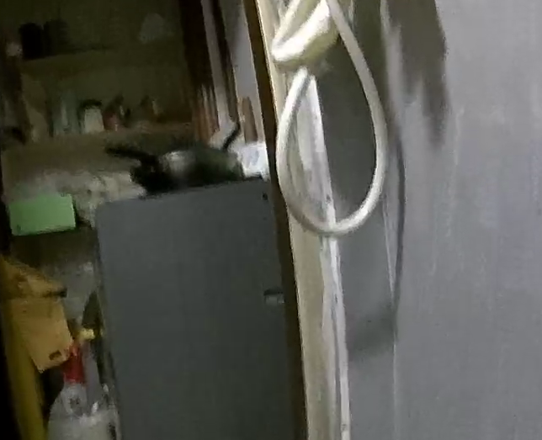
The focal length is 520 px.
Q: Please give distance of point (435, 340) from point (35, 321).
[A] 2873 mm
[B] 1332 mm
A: B
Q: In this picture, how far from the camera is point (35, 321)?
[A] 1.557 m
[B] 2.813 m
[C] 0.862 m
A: A
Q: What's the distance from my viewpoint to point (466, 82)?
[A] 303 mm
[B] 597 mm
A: B
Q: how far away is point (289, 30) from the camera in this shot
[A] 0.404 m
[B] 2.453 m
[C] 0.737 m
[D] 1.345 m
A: C
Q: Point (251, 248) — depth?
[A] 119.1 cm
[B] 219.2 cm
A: A
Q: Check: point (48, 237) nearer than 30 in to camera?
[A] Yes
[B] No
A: B
